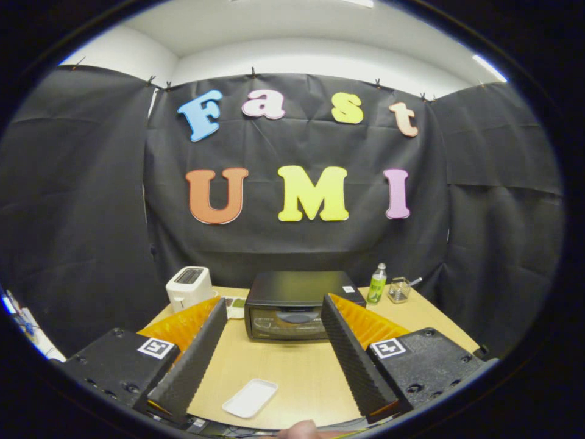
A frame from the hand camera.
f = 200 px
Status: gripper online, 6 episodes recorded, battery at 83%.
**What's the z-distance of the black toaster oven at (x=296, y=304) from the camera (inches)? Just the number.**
18.0

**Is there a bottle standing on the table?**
Yes, a green one.

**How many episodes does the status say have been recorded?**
6 episodes

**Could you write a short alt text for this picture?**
A fisheye view of a gripper over a wooden table with a toaster and a black oven, in front of a dark curtain with colorful letters.

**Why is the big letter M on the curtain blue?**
It isn't blue; the M is yellow.

